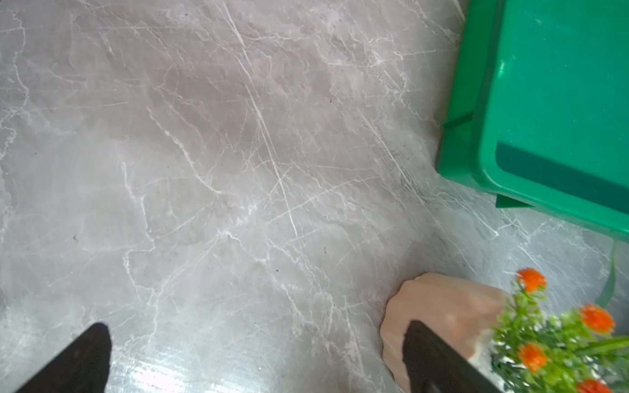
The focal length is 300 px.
(1) If you measured straight from point (225, 259) to point (554, 28) with a ruler, what would you get? Use cm. Tell me briefly.
Solution: Around 35 cm, point to point.
(2) What is the depth value of point (377, 321)? Use cm. Tell me briefly.
Solution: Somewhere near 25 cm.
(3) Give me the depth of point (450, 354). Use cm. Tell me briefly.
Solution: Close to 9 cm.
(4) how far is point (395, 338) from point (440, 129) in real life
Use cm. Tell me briefly.
Solution: I'd say 16 cm.
(5) Note to self: check how much farther point (440, 129) is from the camera than point (225, 259). Use cm. Tell me briefly.
Solution: That's about 6 cm.
(6) Work out how much farther point (554, 28) lies from the camera than point (395, 338) does. Use cm. Tell me briefly.
Solution: Looks like 8 cm.
